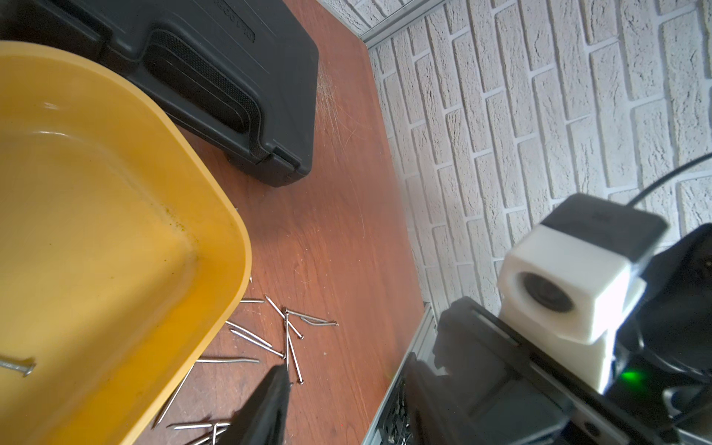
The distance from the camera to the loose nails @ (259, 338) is 26.1 cm.
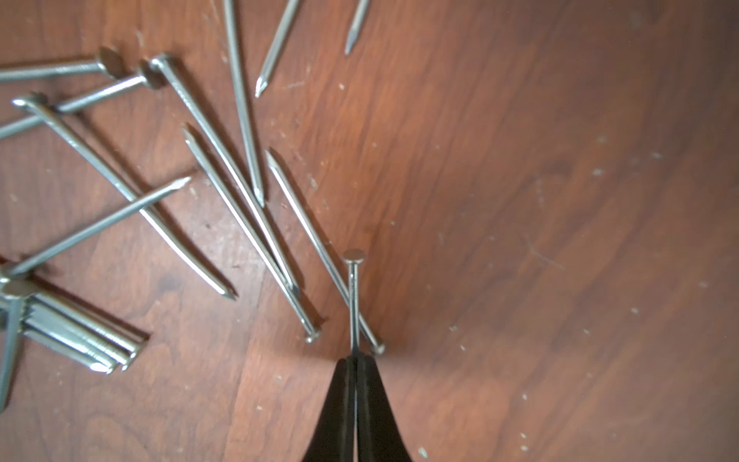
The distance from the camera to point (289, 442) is 11.4 cm.
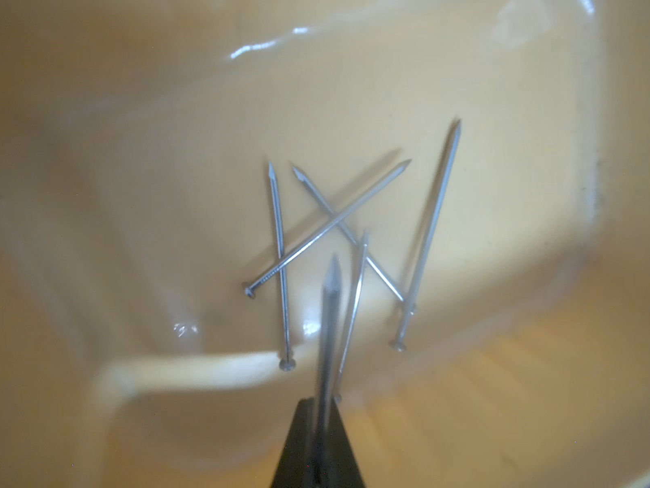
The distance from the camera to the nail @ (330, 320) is 11.7 cm.
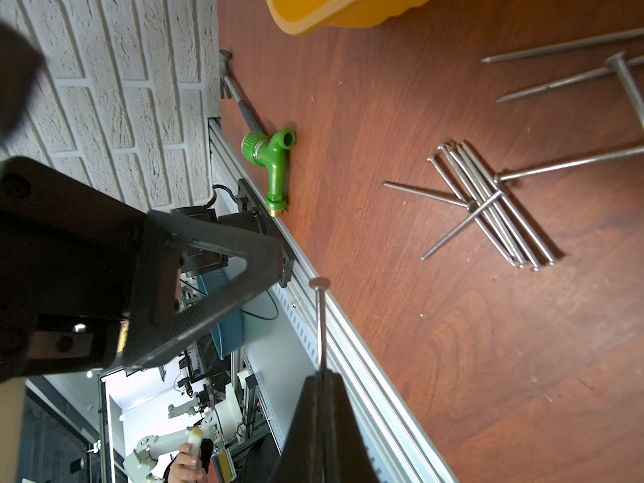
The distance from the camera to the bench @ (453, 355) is 19.0 cm.
